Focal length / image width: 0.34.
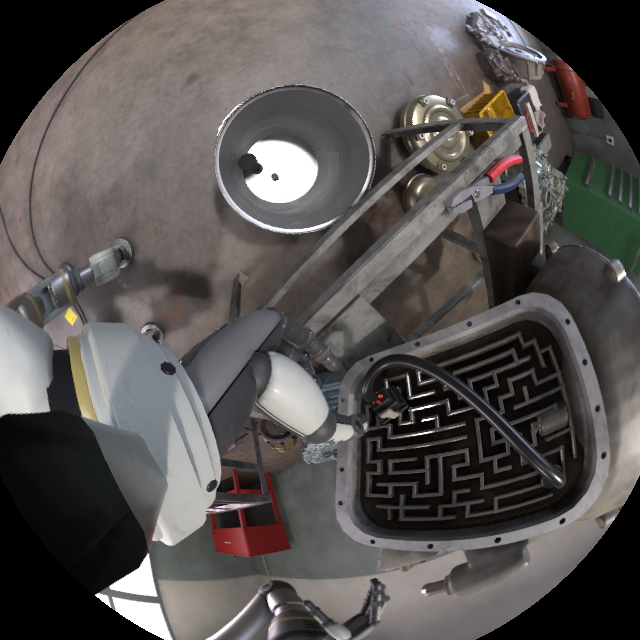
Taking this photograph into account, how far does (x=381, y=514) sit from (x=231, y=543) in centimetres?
218.9

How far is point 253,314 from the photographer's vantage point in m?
0.100

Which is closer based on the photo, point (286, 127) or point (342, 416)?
point (342, 416)

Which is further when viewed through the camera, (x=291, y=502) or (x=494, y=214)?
(x=291, y=502)

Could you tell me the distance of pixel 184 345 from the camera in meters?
0.697

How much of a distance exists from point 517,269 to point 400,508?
324 millimetres

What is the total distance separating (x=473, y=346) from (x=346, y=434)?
6.33 inches

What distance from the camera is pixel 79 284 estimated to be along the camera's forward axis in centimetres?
23.0

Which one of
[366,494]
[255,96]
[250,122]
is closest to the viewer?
[366,494]

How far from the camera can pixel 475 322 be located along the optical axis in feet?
0.539

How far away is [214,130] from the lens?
13.81 inches

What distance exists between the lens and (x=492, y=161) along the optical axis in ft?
0.525

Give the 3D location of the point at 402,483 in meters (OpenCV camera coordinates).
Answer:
(0.077, 0.152, 0.148)

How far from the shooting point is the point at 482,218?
0.210m

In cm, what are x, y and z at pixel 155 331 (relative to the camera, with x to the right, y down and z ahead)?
(-57.6, 4.0, 59.8)

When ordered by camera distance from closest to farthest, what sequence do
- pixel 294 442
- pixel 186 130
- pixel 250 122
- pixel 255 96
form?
pixel 255 96
pixel 250 122
pixel 186 130
pixel 294 442

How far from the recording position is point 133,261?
468 mm

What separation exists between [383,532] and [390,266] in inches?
11.19

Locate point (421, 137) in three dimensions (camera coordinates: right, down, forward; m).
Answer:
(0.281, -0.504, 0.393)

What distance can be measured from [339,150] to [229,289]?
50.8cm

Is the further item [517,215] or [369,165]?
[369,165]

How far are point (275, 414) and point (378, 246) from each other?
0.627 feet

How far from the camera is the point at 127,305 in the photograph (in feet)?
1.741
